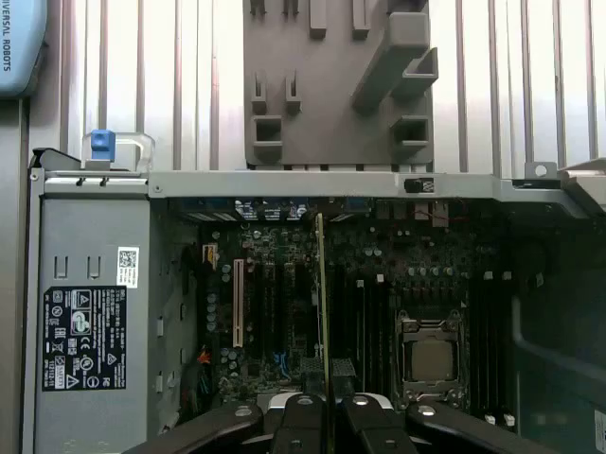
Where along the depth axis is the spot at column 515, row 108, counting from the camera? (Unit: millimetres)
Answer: Depth: 429mm.
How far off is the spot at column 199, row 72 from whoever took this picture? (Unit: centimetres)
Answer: About 40.7cm from the camera.
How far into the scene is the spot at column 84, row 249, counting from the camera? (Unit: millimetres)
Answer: 232mm.
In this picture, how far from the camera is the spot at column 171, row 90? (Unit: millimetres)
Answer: The camera is 403mm from the spot at column 171, row 90.
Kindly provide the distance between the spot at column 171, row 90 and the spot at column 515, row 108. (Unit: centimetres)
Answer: It comes to 38.9cm.
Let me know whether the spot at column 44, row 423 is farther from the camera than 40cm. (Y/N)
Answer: N.
